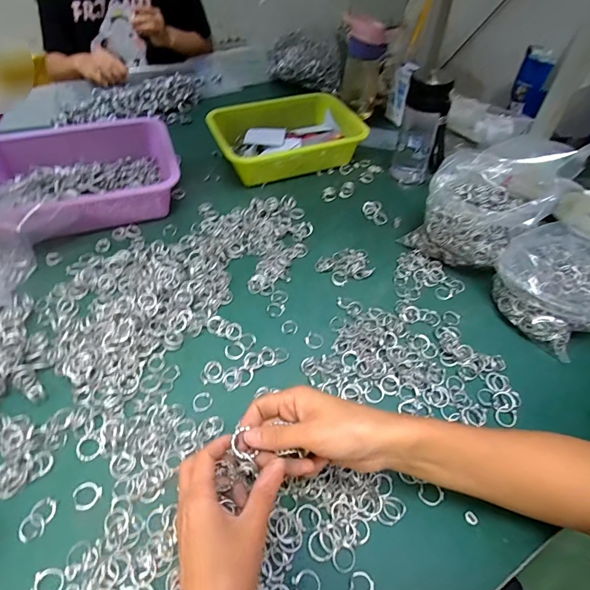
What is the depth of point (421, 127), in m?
0.658
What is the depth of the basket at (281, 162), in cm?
76.0
